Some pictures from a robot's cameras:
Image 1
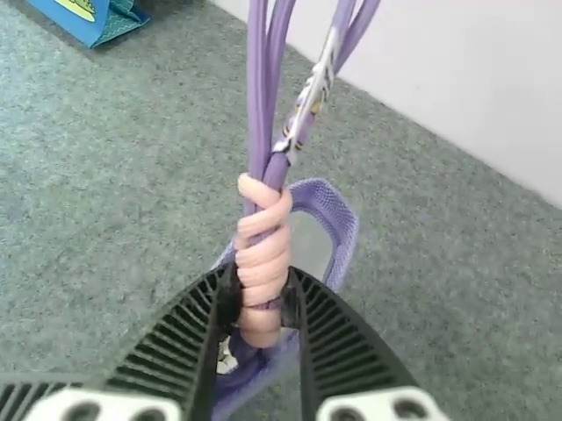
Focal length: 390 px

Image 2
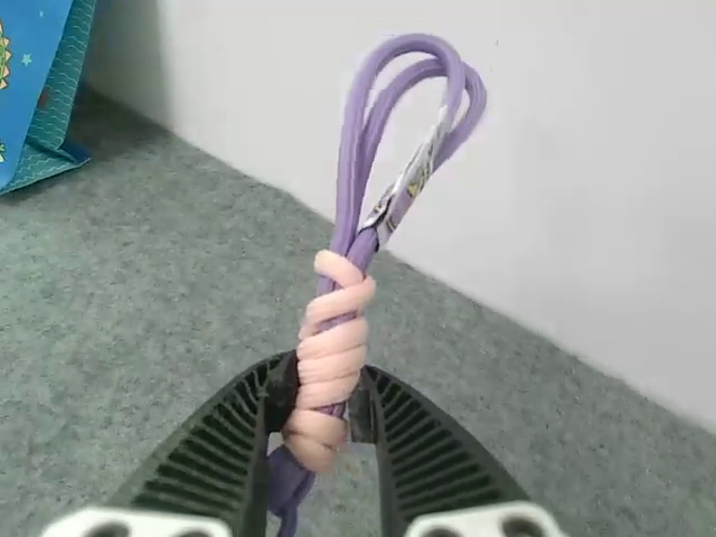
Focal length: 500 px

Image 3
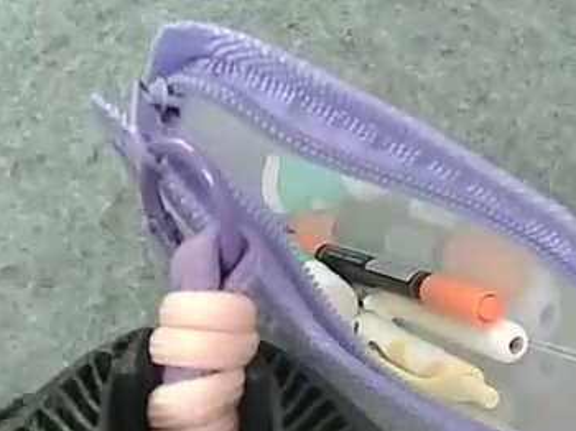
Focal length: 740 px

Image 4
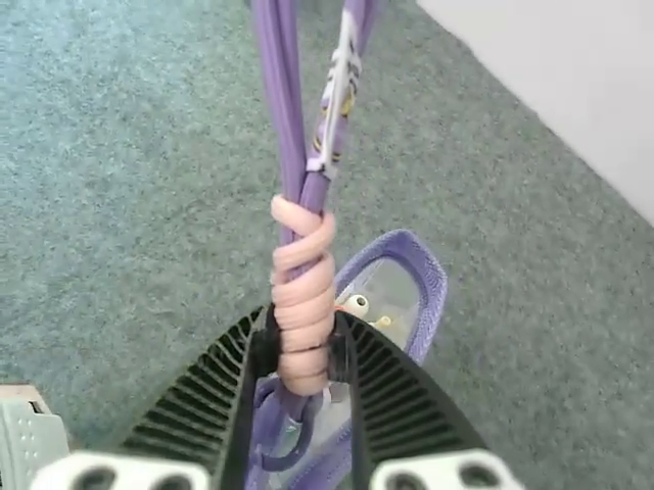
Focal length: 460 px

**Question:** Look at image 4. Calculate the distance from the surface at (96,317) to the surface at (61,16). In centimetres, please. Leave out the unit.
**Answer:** 29.8

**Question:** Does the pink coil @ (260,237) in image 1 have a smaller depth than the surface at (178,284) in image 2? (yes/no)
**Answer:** Yes

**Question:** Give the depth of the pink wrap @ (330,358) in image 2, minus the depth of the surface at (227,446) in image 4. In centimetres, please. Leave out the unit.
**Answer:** 3.4

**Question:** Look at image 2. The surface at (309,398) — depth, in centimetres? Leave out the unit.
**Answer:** 11.6

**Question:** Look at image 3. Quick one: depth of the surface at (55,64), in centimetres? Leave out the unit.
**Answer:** 37.5

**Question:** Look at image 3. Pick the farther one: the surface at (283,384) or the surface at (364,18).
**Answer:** surface at (364,18)

